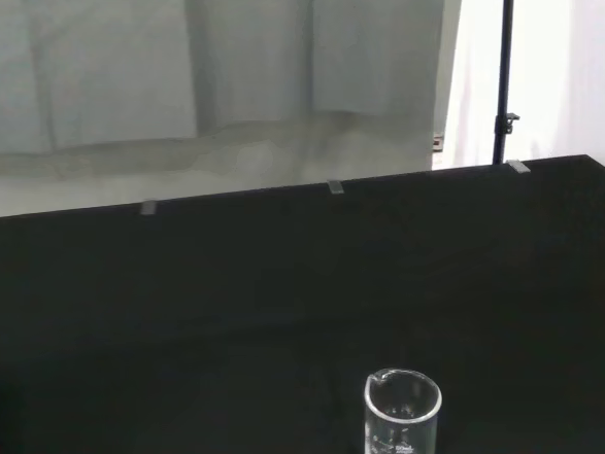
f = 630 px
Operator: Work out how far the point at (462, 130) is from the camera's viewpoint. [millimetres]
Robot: Around 1442 millimetres.
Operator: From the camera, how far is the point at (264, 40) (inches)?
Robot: Around 44.0 inches.
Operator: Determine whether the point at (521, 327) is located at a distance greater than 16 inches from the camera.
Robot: Yep.
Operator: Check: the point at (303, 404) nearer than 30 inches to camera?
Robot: Yep.
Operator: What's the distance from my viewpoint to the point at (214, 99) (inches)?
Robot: Around 45.1 inches.
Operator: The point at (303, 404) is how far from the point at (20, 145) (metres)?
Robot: Around 0.809 metres.
